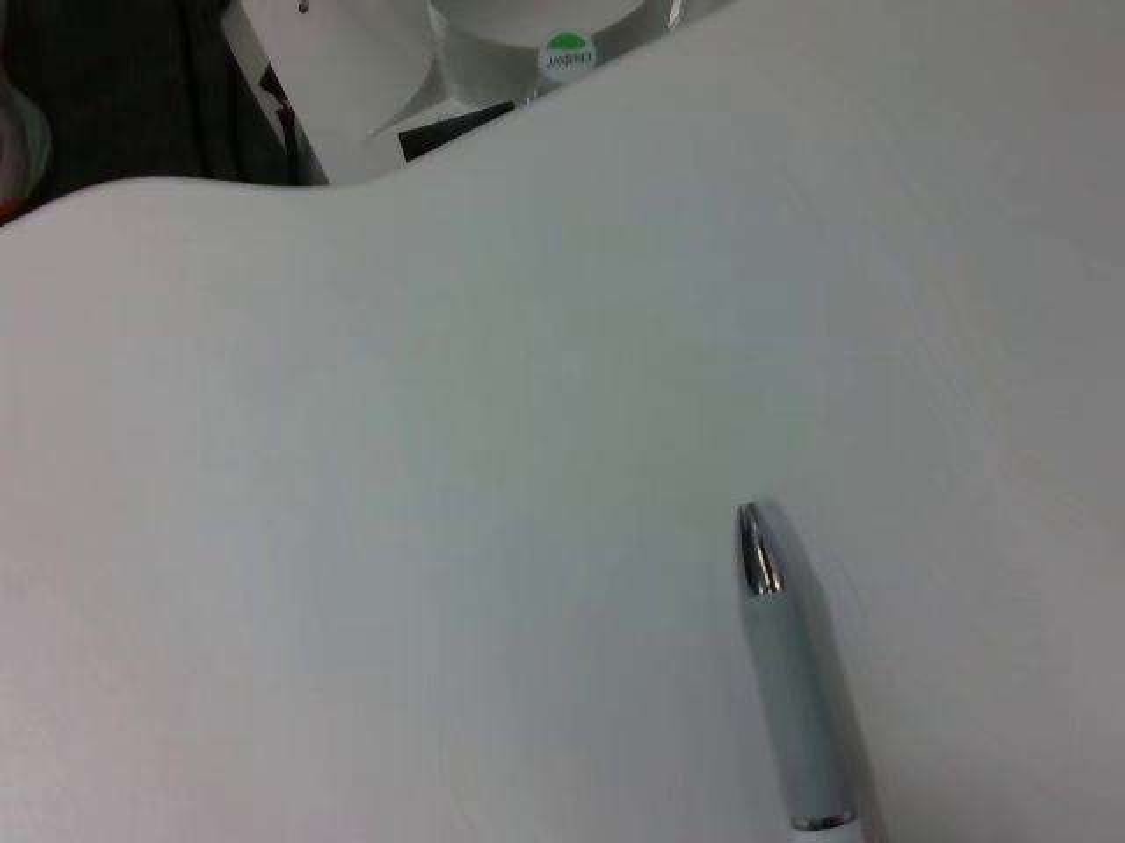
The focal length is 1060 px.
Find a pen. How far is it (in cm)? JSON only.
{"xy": [798, 719], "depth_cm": 18.4}
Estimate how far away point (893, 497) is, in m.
0.199
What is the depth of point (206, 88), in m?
1.029
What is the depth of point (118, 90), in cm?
103.6
